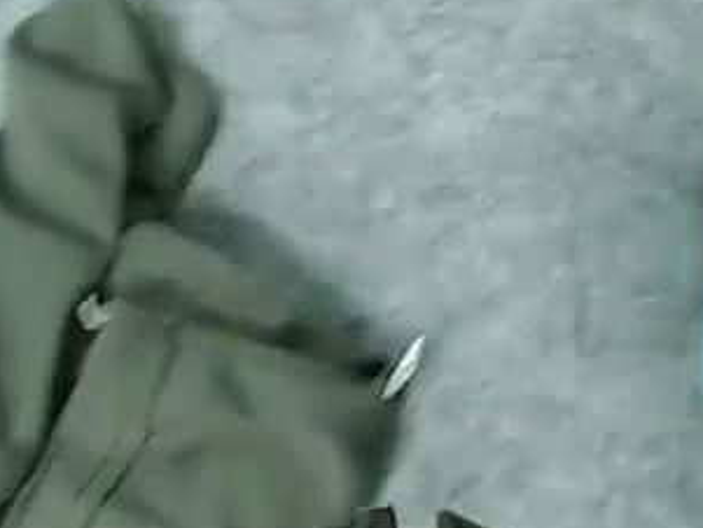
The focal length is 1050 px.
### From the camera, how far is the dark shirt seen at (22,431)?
10.5 inches

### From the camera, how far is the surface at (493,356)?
11.0 inches

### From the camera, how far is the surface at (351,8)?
12.1 inches

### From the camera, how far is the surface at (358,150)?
11.8 inches

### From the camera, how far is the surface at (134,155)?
11.8 inches

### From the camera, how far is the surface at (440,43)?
11.8 inches

